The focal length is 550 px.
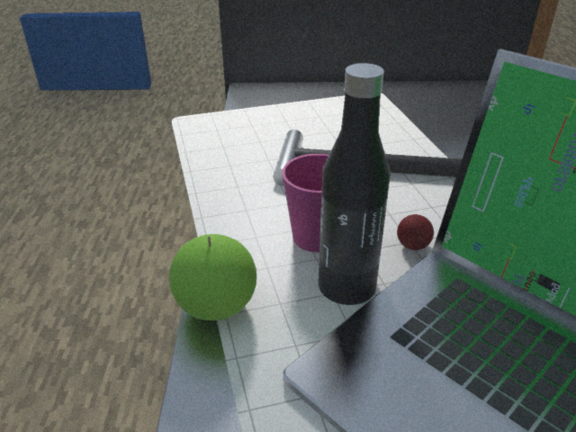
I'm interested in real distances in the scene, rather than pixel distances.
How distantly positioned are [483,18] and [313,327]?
67.8 cm

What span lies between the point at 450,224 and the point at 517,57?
175 millimetres

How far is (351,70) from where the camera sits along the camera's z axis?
43.8 cm

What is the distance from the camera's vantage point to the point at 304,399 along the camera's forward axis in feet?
1.50

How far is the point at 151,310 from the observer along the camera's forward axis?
1.55 m

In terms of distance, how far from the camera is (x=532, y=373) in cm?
46.9

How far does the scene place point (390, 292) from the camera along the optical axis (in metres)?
0.55

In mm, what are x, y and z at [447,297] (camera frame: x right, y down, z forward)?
(155, 79, 542)

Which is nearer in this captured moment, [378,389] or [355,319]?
[378,389]

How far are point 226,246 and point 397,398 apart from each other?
0.646 feet

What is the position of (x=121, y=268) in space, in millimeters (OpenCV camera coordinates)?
(-517, 163, 1692)

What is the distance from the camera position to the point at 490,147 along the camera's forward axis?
53.2cm

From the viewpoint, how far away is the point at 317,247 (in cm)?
61.1

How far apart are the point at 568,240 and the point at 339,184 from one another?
21.4 cm

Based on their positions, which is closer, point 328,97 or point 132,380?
point 328,97

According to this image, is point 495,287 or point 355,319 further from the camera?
point 495,287

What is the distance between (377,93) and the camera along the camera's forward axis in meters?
0.44

